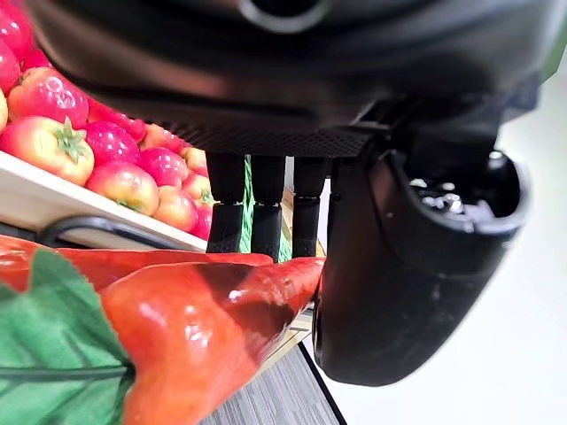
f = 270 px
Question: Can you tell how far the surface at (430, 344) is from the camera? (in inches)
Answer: approximately 2.4 inches

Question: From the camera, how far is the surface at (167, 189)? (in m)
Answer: approximately 0.361 metres

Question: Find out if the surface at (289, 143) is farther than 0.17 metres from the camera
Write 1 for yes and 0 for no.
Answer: 0

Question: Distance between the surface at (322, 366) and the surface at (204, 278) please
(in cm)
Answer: approximately 4.6 centimetres

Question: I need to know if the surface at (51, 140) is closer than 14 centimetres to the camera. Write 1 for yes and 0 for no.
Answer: 0

